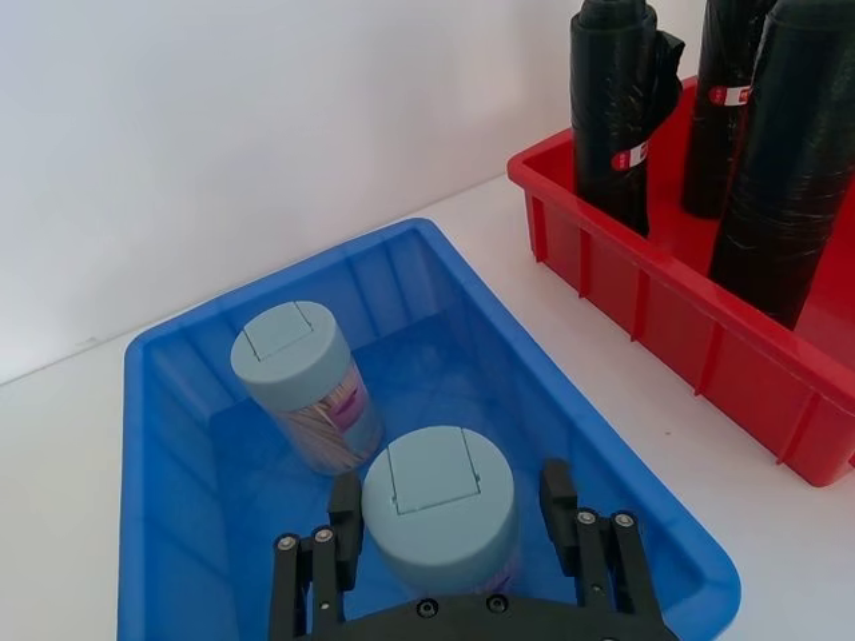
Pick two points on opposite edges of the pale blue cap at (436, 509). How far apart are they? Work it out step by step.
Real size ≈ 4.7 cm
Endpoints: (364, 518), (516, 501)
Apparent size = √((516 - 364)² + (518 - 501)²) = 153 px
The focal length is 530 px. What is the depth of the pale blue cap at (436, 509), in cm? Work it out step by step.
Distance from the camera = focal length × real size / apparent size = 530 × 4.7 / 153 = 16.3 cm
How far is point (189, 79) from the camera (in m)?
0.320
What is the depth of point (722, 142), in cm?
31.4
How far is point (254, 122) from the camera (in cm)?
35.0
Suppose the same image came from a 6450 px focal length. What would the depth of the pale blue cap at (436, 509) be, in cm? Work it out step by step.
Distance from the camera = focal length × real size / apparent size = 6450 × 4.7 / 153 = 198.1 cm
